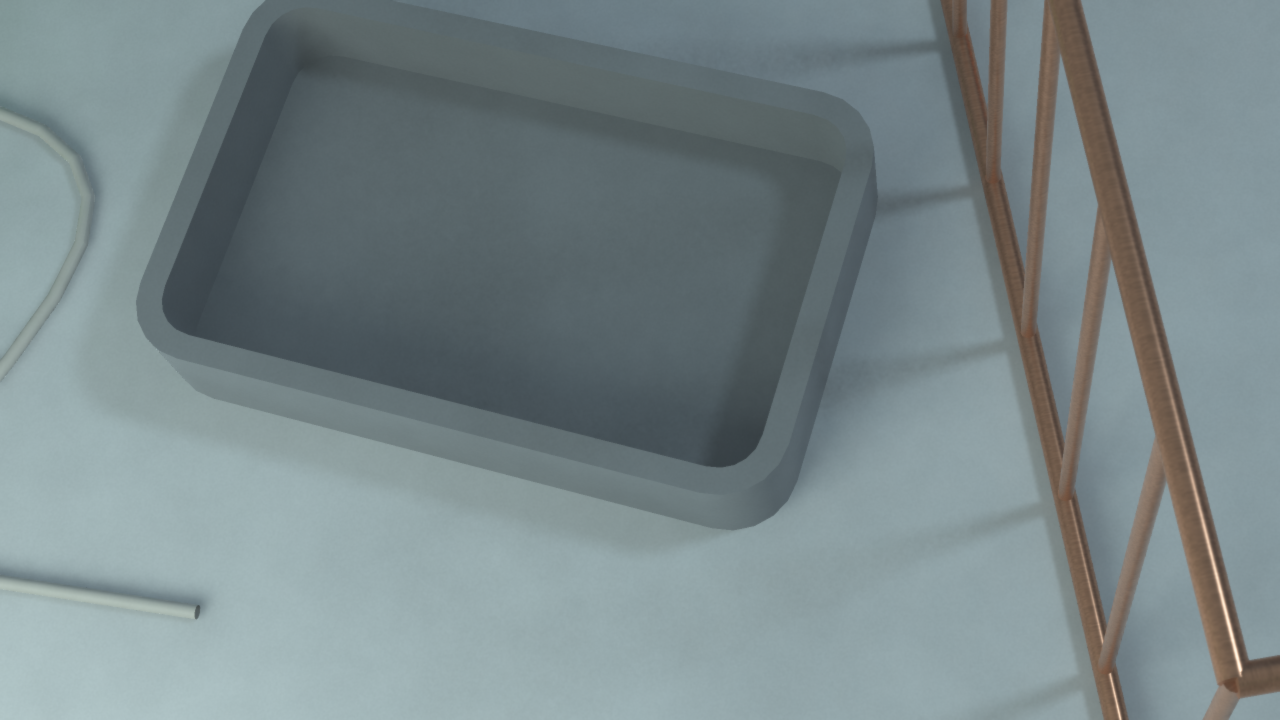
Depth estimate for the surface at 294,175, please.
0.636 metres
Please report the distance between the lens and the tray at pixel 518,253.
0.618 metres
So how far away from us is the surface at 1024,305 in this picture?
0.567 metres
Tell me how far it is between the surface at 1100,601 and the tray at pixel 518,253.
0.184 metres
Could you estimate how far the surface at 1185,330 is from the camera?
0.588 metres
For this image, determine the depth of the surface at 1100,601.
0.560 metres
